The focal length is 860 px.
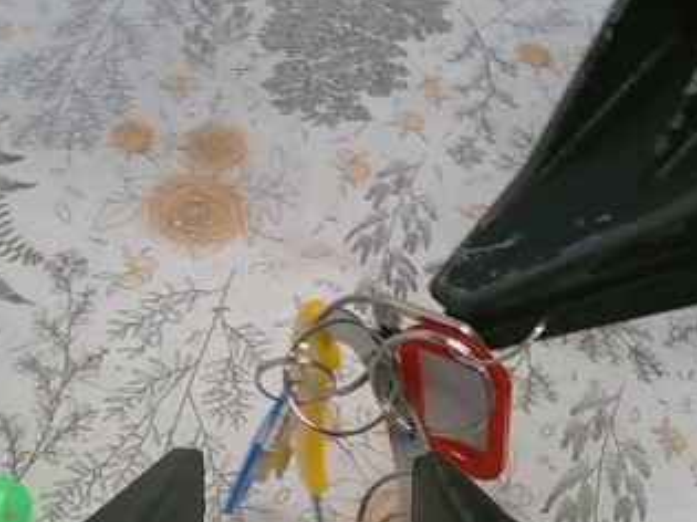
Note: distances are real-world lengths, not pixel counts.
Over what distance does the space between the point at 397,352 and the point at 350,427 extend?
17.2cm

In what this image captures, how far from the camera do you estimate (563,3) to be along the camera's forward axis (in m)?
0.516

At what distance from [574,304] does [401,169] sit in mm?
277

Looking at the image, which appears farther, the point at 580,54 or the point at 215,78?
the point at 580,54

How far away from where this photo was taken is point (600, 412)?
330 mm

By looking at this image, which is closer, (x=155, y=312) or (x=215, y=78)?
(x=155, y=312)

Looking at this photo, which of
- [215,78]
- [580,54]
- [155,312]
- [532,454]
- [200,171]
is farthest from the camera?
[580,54]

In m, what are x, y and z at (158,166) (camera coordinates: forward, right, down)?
(0.394, -0.086, -0.042)

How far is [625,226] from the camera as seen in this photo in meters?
0.131

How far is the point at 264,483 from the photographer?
295mm

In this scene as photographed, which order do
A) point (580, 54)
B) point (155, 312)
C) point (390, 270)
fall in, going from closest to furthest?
point (155, 312) < point (390, 270) < point (580, 54)

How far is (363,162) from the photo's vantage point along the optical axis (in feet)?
1.343

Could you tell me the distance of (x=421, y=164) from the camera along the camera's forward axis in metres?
0.412

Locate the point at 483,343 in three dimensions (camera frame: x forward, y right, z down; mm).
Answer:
(145, 23, 14)

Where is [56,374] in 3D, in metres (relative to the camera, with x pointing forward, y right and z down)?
(0.315, -0.109, 0.042)

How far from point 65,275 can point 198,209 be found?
65mm

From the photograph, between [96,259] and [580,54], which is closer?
[96,259]

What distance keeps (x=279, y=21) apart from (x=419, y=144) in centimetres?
11.5

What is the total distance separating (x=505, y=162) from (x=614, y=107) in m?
0.269

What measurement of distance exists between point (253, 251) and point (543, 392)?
13.2cm

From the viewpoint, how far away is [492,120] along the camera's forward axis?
1.442 ft

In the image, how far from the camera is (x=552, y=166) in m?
0.151

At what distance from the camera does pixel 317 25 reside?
0.478 metres
